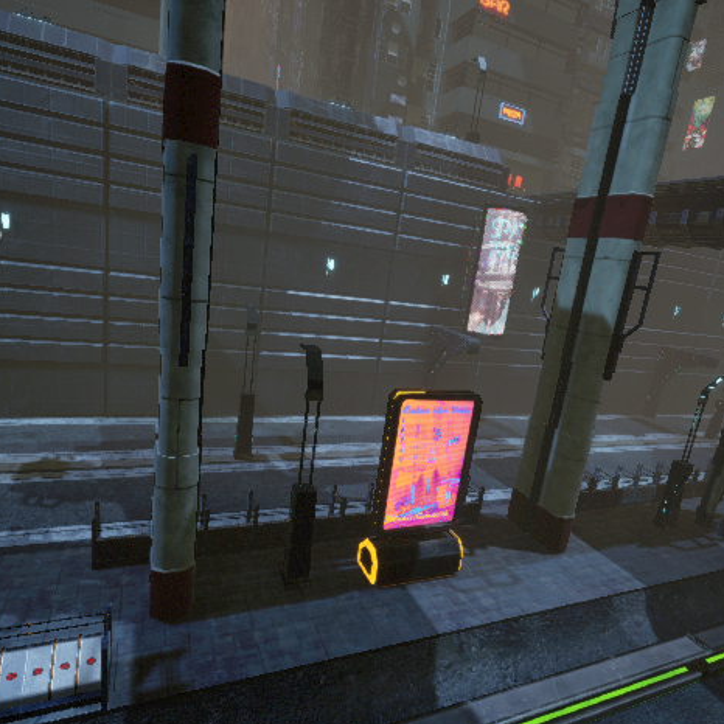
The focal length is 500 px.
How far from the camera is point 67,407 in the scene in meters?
20.4

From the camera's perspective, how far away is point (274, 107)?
21.0m

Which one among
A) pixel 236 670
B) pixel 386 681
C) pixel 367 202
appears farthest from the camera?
pixel 367 202

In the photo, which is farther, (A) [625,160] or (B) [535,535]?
(B) [535,535]

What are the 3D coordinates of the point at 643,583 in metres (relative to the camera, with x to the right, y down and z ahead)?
(7.97, 6.25, 13.36)

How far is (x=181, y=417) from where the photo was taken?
367 inches

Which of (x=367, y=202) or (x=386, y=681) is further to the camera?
(x=367, y=202)

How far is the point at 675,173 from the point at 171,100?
53.5 metres

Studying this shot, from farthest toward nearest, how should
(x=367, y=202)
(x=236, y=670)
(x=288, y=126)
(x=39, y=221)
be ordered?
(x=367, y=202)
(x=288, y=126)
(x=39, y=221)
(x=236, y=670)

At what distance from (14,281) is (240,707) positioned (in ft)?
55.6

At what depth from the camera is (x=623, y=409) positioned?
33.0m

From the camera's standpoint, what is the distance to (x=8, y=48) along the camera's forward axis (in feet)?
58.4

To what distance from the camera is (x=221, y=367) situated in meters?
22.1

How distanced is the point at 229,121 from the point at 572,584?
20.5 meters

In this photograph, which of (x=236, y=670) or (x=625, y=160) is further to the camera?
(x=625, y=160)

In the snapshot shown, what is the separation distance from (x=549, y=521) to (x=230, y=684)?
974 cm

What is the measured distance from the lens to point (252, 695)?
895 cm

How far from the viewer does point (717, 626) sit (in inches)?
487

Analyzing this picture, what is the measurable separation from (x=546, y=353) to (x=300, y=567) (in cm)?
933

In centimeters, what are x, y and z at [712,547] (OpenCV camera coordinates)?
(1178, 625, 1587)

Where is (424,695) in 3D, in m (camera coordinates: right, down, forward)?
(1.32, 6.91, 9.91)

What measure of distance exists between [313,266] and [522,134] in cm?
2280

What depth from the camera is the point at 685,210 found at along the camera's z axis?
729 inches
